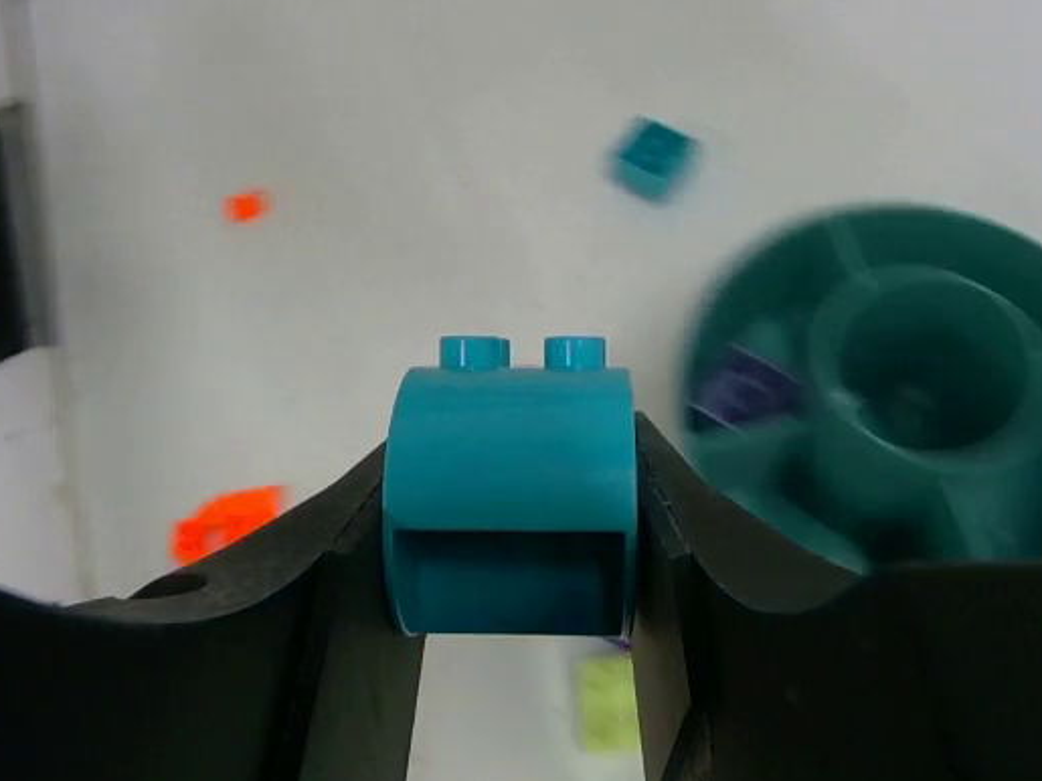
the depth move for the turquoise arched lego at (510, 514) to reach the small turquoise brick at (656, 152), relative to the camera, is farther
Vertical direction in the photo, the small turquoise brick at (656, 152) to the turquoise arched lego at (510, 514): down.
